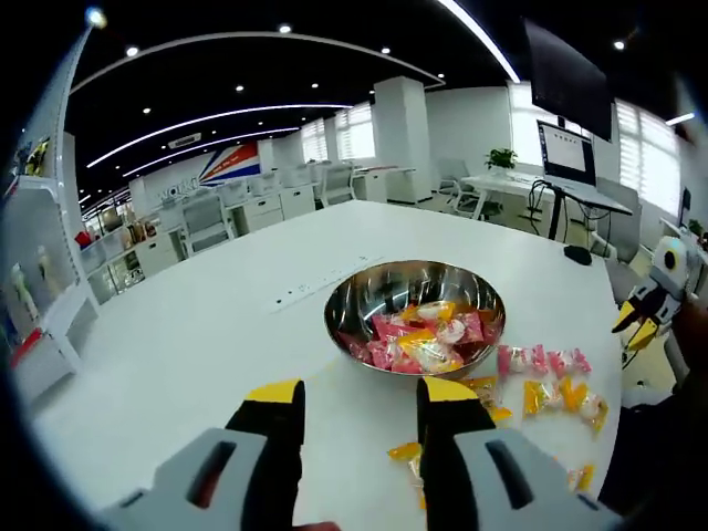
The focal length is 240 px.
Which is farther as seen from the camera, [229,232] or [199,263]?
[229,232]

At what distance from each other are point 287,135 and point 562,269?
7311 millimetres

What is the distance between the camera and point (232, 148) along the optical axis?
5639 mm

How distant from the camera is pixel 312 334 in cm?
34.5

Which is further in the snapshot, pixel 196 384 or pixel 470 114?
pixel 470 114

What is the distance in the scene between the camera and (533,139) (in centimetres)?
296.0

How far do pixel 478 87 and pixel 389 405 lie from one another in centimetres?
535.9

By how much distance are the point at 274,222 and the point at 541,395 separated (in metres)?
2.454

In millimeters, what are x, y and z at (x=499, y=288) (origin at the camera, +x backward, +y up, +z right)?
(-396, -36, 268)

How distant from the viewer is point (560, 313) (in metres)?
0.297

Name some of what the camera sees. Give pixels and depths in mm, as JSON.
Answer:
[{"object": "polished steel bowl", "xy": [414, 290], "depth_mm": 321}, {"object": "white table", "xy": [177, 331], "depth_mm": 358}]

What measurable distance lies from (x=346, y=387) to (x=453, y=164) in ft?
9.924

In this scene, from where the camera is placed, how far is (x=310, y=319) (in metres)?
0.380

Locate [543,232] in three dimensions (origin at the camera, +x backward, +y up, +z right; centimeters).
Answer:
(-231.0, 47.3, 235.1)

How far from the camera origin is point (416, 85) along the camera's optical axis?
331.4 cm

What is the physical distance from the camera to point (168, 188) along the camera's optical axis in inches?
218.02

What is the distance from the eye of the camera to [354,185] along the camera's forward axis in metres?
2.890

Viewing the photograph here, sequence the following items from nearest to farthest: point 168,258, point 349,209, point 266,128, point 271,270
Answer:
1. point 271,270
2. point 349,209
3. point 168,258
4. point 266,128
